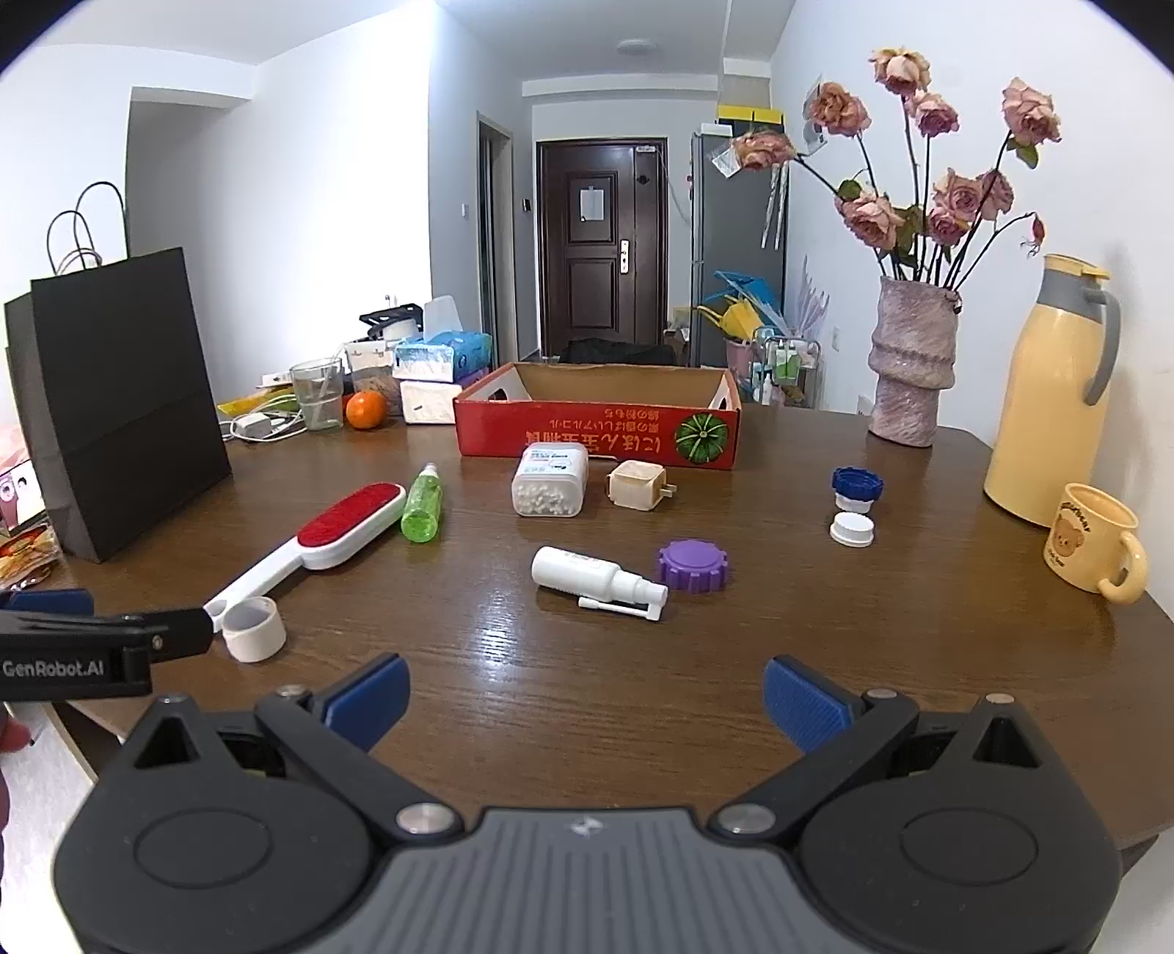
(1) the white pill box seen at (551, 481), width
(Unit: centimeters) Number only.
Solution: 6.6
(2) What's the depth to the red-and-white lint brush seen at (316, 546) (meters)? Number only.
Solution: 0.403
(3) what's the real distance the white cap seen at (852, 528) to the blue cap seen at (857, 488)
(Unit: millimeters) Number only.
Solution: 64
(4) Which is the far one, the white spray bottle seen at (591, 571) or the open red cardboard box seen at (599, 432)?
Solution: open red cardboard box
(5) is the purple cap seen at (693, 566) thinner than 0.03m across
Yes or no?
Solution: no
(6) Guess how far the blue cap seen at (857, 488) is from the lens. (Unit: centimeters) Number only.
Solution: 48.2
